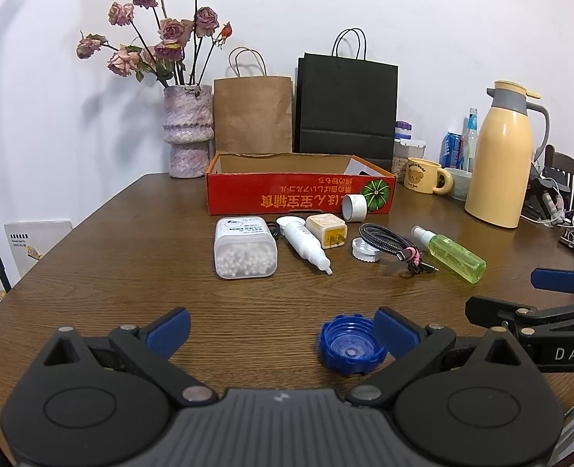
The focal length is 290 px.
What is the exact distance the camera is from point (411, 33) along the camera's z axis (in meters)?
0.680

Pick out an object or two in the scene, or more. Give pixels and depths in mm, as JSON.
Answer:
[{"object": "brown grained wooden table", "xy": [130, 259], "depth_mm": 331}, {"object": "red printed cardboard box", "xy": [300, 197], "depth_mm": 479}]

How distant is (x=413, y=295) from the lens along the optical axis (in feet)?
0.942

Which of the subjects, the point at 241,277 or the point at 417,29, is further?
the point at 417,29

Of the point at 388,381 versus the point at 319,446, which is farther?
the point at 388,381

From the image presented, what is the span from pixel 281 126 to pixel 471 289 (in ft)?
1.960

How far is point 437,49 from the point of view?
70.4 cm

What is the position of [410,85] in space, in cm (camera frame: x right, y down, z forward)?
(38.5, -46.2, 75.8)

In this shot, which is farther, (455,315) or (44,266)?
(44,266)

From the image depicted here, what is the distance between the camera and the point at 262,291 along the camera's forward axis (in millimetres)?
288

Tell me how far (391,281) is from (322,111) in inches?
20.09

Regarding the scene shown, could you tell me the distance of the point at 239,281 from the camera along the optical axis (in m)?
0.301

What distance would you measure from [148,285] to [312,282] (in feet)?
0.587

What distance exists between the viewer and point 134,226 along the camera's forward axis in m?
0.422

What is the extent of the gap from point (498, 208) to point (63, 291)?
0.750 m

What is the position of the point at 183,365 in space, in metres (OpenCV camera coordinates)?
(-0.078, 0.101, 0.193)

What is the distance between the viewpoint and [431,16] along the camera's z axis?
651 mm

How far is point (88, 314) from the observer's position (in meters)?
0.228
